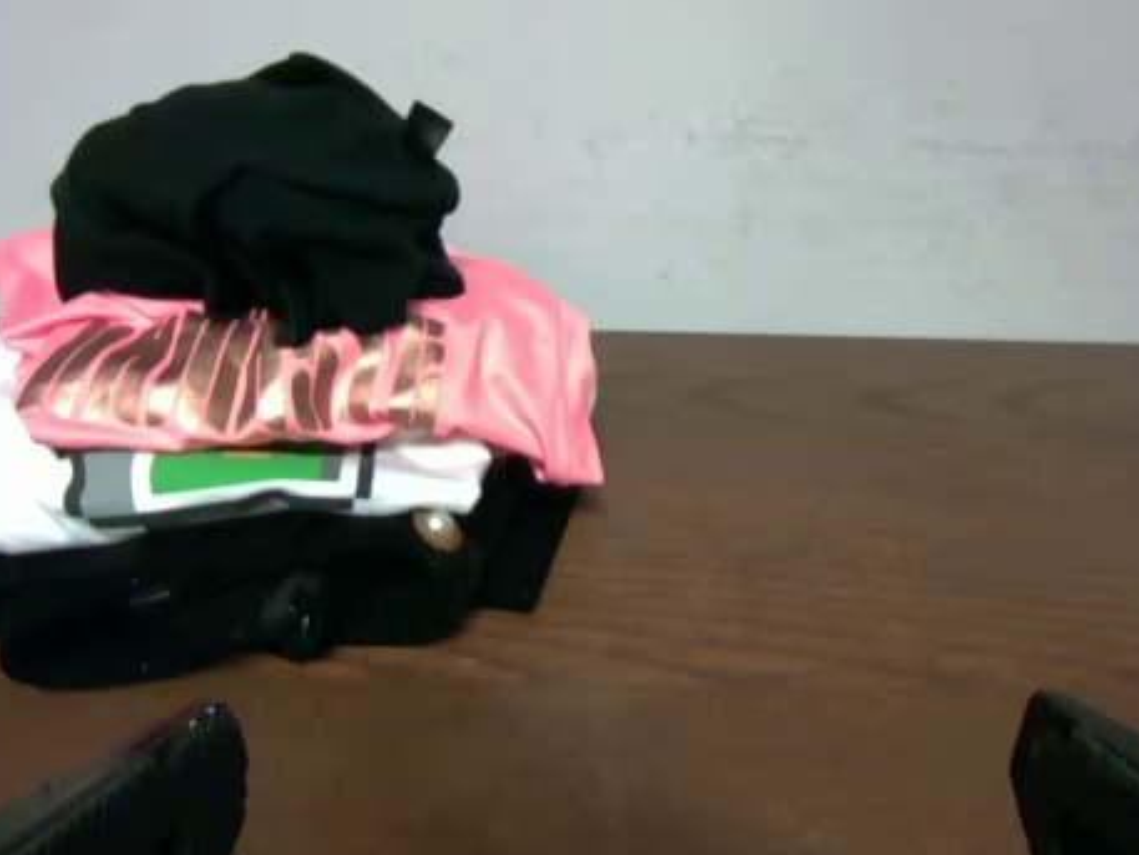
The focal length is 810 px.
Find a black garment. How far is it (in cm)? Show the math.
Position in the image: (262, 195)
Edge pixels: (55, 212), (458, 190)
Span in pixels = sqrt((458 - 55)^2 + (212 - 190)^2) = 404 px
Actual span: about 16.1 cm
Depth = focal length * actual span / span in pixels = 810 * 16.1 / 404 = 32.3 cm
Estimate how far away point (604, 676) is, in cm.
32.5
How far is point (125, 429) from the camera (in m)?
0.297
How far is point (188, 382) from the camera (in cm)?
30.8
